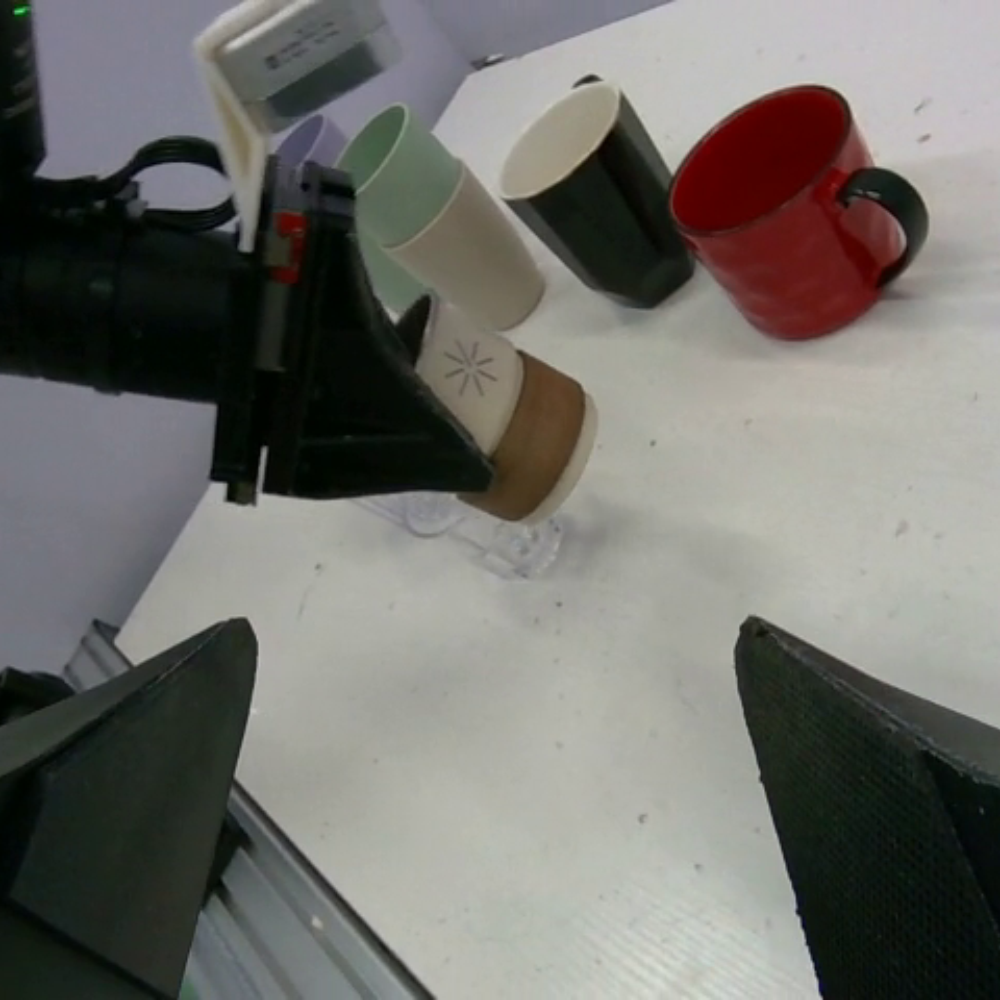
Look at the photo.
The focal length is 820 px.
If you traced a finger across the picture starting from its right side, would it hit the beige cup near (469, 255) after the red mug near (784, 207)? yes
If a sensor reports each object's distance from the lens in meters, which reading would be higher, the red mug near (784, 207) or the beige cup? the beige cup
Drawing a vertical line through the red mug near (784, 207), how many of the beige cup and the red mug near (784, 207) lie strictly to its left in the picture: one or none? one
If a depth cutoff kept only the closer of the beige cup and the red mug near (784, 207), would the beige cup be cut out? yes
